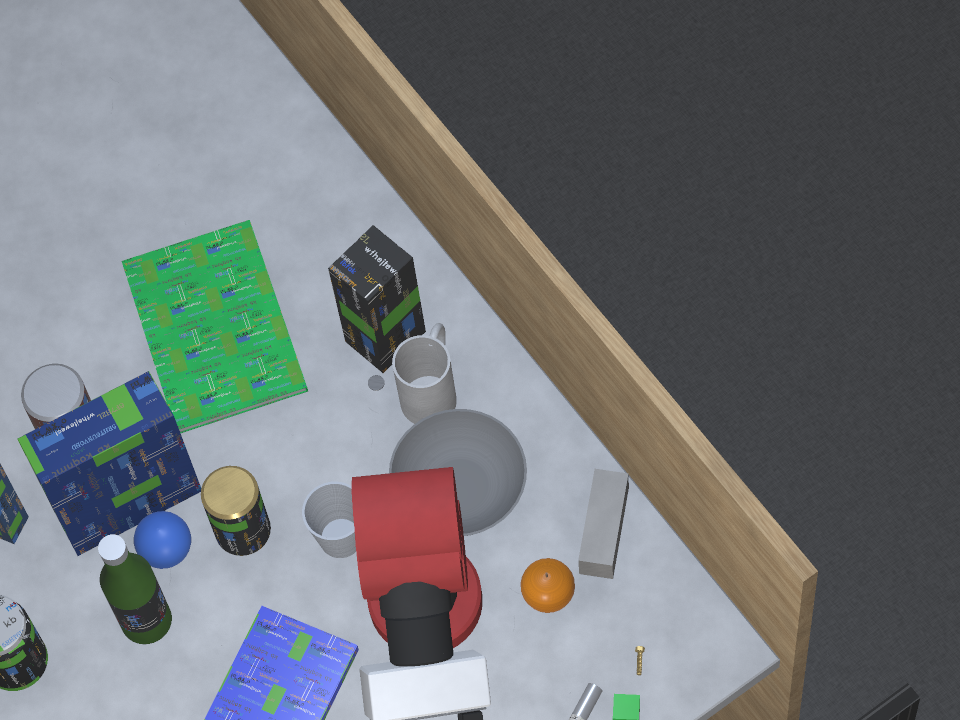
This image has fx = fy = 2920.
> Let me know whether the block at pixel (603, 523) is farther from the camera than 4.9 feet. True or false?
true
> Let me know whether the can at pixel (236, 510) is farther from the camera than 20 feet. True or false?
false
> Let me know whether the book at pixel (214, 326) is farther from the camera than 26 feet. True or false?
false
